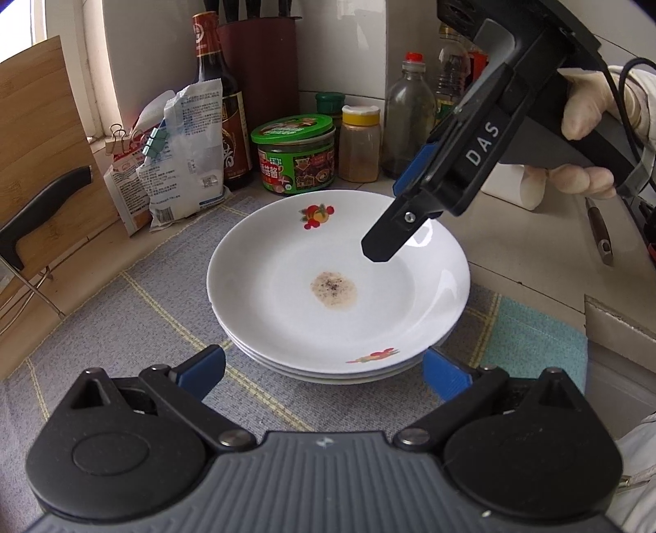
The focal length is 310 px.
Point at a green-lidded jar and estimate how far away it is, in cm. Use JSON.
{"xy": [294, 146], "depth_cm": 31.9}
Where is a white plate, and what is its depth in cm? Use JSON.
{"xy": [265, 267], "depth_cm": 24.4}
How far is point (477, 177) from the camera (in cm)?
10.4
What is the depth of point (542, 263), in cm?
26.6
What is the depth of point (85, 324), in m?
0.223
